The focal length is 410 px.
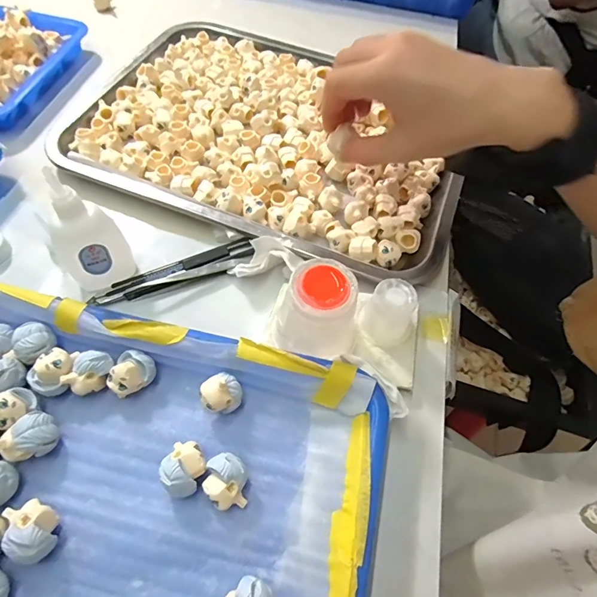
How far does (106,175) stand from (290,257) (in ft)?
0.56

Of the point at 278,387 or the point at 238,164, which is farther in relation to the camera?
the point at 238,164

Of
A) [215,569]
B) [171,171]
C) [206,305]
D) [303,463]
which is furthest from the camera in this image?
[171,171]

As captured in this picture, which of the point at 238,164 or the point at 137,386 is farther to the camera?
the point at 238,164

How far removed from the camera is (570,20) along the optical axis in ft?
2.41

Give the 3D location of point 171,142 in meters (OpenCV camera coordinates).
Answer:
(-0.113, -0.138, 0.362)

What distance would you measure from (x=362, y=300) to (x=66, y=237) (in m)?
0.20

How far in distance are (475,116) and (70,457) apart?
0.30m

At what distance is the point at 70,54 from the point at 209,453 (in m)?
0.45

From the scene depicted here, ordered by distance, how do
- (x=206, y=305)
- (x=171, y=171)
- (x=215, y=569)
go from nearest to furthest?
(x=215, y=569) < (x=206, y=305) < (x=171, y=171)

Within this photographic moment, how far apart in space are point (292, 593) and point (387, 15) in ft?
2.06

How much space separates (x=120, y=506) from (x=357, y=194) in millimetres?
277

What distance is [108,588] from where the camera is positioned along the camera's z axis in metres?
0.21

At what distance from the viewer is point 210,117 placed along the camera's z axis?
0.39m

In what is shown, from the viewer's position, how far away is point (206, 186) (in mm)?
337

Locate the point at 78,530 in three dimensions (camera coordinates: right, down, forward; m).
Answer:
(-0.118, 0.124, 0.219)

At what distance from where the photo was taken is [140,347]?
0.26 m

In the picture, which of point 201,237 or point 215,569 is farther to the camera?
point 201,237

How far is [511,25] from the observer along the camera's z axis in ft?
2.56

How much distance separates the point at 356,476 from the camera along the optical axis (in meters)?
0.22

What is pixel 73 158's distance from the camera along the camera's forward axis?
34.5 centimetres

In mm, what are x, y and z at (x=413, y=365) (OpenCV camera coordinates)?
(78, 46, 277)

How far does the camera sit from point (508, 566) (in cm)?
23.4
